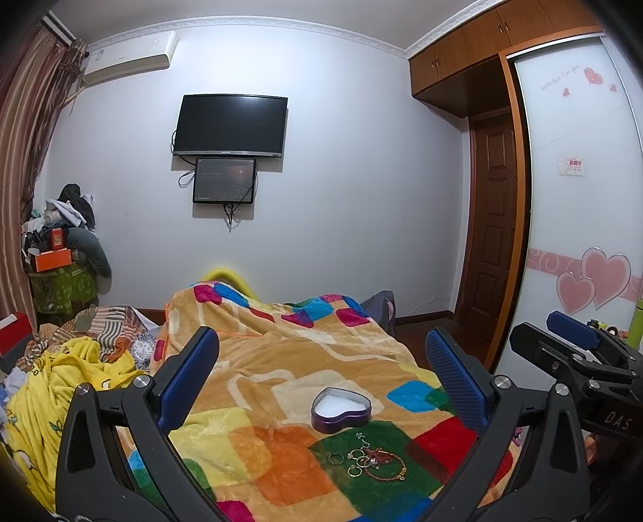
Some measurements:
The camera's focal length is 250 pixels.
So how far away from us is the spot at [188, 217] in this picture?
Roughly 142 cm
Which has more distance from the camera: the spot at [265, 232] or the spot at [443, 406]?
The spot at [265, 232]
I'd like the distance from the camera to the spot at [452, 196].
Roughly 200 cm
How far is the spot at [443, 406] away from the spot at [188, 217]?
Roughly 161 cm
What's the range from the camera to the spot at [257, 82]?
Roughly 136 cm
